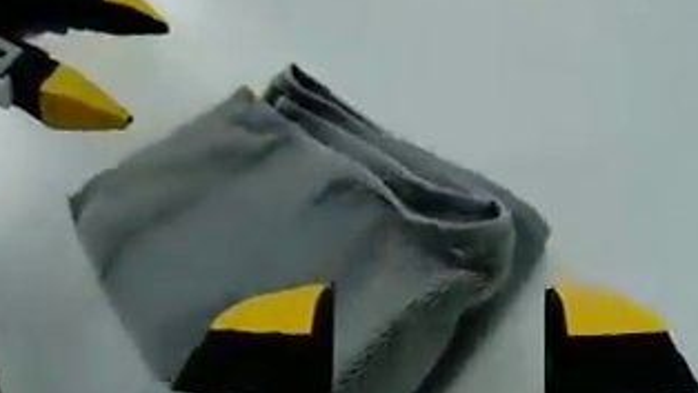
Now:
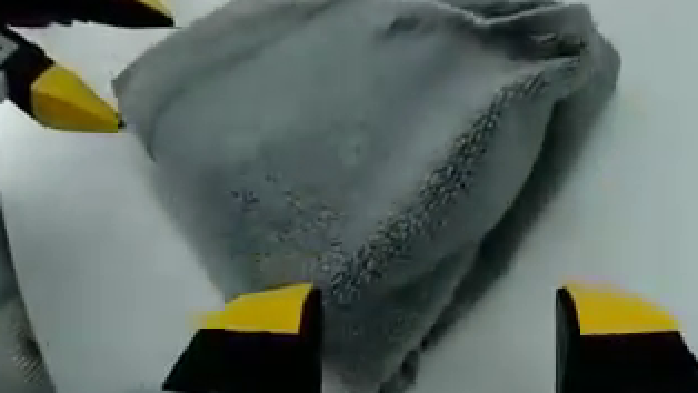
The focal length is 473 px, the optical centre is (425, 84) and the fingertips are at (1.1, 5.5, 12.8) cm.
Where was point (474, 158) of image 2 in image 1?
[383, 357]
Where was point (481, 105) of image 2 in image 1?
[392, 310]
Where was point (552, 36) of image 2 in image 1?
[466, 243]
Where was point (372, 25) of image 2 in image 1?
[306, 186]
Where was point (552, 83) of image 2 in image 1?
[460, 294]
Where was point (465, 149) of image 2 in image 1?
[375, 351]
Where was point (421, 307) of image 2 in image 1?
out of view
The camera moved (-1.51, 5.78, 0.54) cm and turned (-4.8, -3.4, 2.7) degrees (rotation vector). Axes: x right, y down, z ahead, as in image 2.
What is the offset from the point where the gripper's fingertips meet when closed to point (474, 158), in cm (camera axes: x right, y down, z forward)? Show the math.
Same point in image 1: (383, 357)
Lens distortion: too large to triangulate
Estimated depth ≈ 14.0 cm
Right of the camera = (x - centre x) × depth / focal length = (474 - 425) × 14.0 / 473 = 1.5 cm
Down from the camera = (y - centre y) × depth / focal length = (158 - 84) × 14.0 / 473 = 2.2 cm
Offset = (right, down, depth) - fingertips = (1.5, 2.2, 14.0) - (1.1, 5.5, 12.8) = (0.4, -3.3, 1.2) cm
Between the fingers? no
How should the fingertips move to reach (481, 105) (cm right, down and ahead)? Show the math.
Same point in image 1: (392, 310)
Lens distortion: too large to triangulate
Estimated depth ≈ 14.6 cm
Right of the camera = (x - centre x) × depth / focal length = (481 - 425) × 14.6 / 473 = 1.7 cm
Down from the camera = (y - centre y) × depth / focal length = (105 - 84) × 14.6 / 473 = 0.6 cm
Offset = (right, down, depth) - fingertips = (1.7, 0.6, 14.6) - (1.1, 5.5, 12.8) = (0.6, -4.9, 1.8) cm
Between the fingers? no
